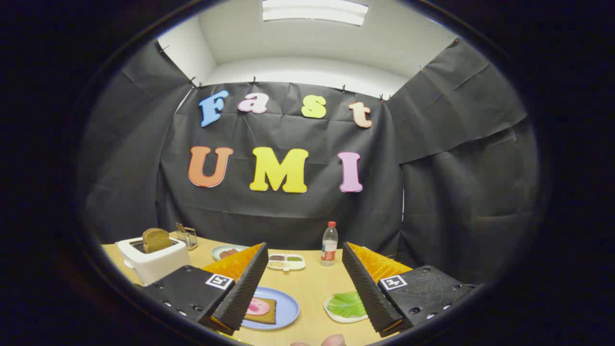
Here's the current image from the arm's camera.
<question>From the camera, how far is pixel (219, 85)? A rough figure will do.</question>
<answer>Its depth is about 94cm.</answer>
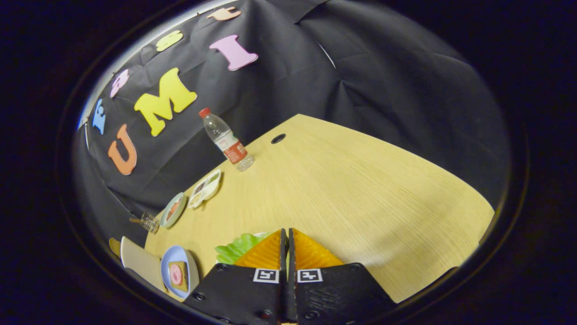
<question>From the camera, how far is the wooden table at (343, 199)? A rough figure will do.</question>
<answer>Its depth is about 18cm.</answer>
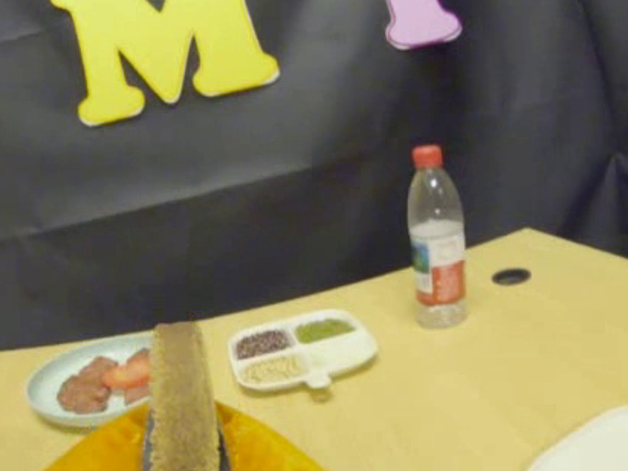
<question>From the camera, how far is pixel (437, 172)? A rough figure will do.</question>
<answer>Its depth is about 53cm.</answer>
